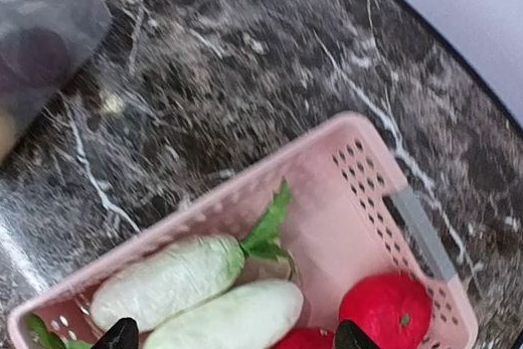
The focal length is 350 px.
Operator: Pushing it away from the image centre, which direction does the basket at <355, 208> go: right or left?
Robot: right
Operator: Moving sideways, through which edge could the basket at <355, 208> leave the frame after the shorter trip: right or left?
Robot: right
